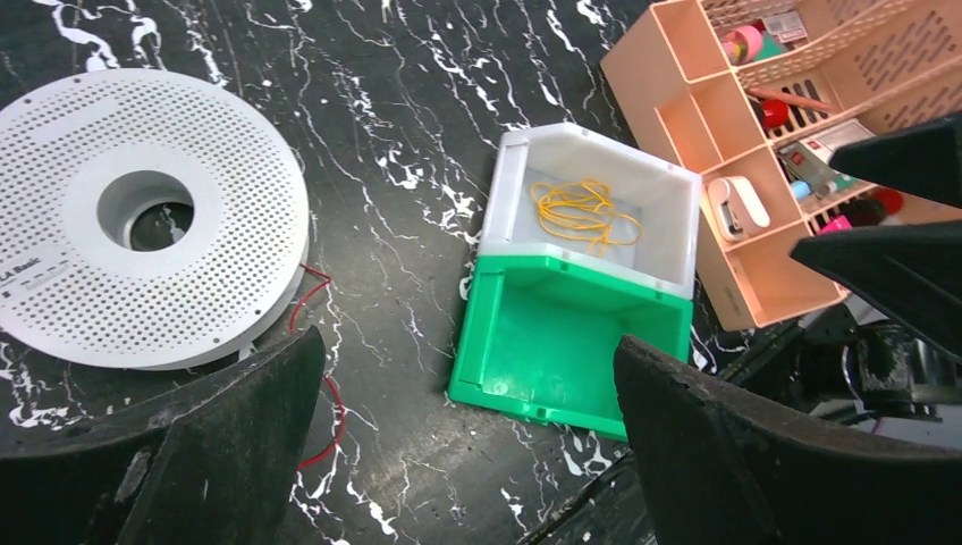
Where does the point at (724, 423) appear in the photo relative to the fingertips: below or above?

Below

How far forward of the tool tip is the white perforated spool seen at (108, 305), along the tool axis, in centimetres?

9.3 centimetres

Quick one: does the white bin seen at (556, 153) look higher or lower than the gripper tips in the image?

Higher

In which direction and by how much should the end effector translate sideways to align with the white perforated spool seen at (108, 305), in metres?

0.219 metres left

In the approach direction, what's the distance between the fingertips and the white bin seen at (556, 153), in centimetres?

28.9 centimetres

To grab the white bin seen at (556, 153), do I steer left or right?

Right

